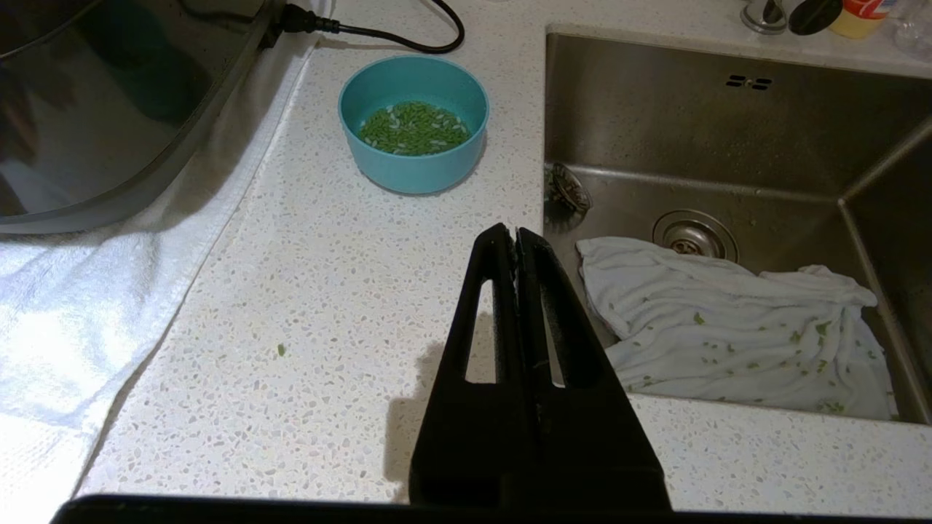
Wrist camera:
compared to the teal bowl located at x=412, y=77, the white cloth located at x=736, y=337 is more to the right in this shot.
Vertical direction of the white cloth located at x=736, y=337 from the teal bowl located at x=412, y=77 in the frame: down
